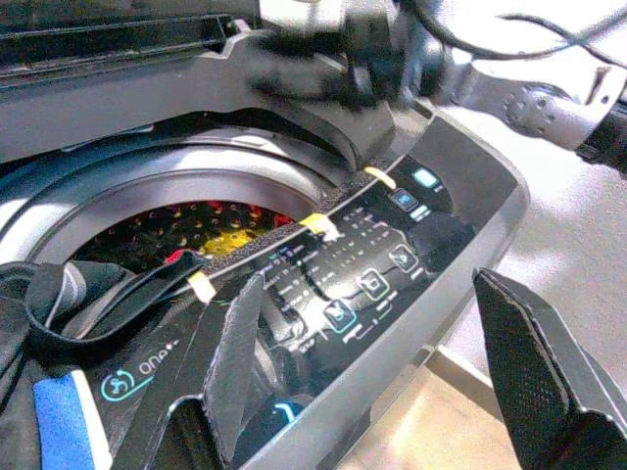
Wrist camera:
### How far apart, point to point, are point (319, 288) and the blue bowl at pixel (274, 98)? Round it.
No blue bowl in view, so I can't say.

